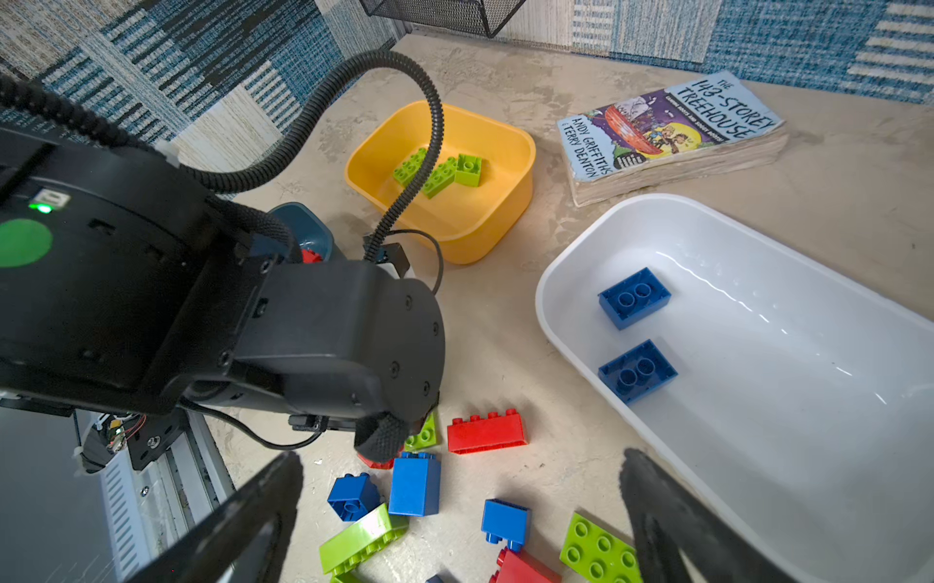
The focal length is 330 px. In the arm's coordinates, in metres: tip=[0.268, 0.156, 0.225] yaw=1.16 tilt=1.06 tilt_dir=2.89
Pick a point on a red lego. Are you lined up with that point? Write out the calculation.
Red lego: pixel (497, 432)
Where the gripper would land if lowered straight down: (536, 503)
Gap right in the picture: about -0.024 m
Gap up in the picture: about 0.046 m
Picture right, in the arm's axes = (cos(yaw), sin(yaw)) = (cos(1.16), sin(1.16)) = (0.399, 0.917)
Picture up, in the arm's axes = (-sin(yaw), cos(yaw)) = (-0.917, 0.399)
Move = gap right * picture right + gap up * picture up = -0.024 * (0.399, 0.917) + 0.046 * (-0.917, 0.399) = (-0.052, -0.004) m
New position = tip + move = (0.268, 0.156) + (-0.052, -0.004) = (0.216, 0.152) m
Length of the move = sqrt((-0.052)^2 + (-0.004)^2) = 0.052 m
Lined up (within 0.02 m)? 0.052 >= 0.02, so no
